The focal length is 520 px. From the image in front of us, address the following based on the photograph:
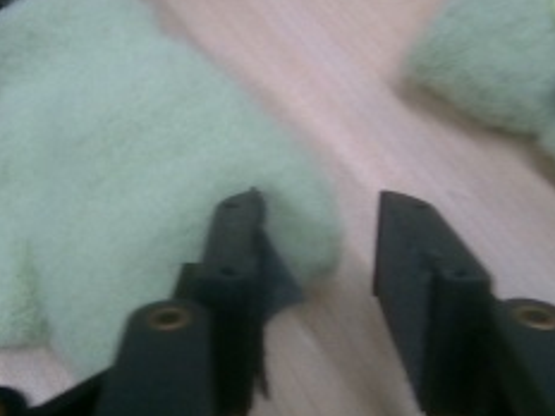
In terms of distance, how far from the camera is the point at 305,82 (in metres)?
0.148

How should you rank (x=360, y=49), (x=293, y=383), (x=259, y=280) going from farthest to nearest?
(x=360, y=49) > (x=293, y=383) > (x=259, y=280)

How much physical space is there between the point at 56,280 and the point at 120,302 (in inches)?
0.55

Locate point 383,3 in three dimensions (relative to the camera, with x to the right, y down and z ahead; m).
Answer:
(0.032, -0.061, 0.154)

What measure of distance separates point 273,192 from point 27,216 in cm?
5.1

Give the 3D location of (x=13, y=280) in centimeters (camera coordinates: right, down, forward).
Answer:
(-4.9, 1.3, 9.5)

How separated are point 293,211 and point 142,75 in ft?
0.159

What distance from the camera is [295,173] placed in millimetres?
93

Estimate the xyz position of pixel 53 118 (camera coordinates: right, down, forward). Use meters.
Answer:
(-0.055, -0.022, 0.126)

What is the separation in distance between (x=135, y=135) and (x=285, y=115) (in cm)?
5.0

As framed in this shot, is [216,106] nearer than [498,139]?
Yes

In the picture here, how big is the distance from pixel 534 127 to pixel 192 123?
88 millimetres

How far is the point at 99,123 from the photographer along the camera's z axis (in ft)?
0.390

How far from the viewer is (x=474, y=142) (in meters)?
0.136

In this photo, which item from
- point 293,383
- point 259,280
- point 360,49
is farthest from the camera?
point 360,49

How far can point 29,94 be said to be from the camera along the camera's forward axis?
0.428 ft

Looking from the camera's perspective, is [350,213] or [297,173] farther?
[350,213]

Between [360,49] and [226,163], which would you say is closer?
[226,163]

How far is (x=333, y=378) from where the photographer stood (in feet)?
0.390

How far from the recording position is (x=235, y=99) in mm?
104

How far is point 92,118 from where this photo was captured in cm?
12.0

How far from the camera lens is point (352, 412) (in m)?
0.116
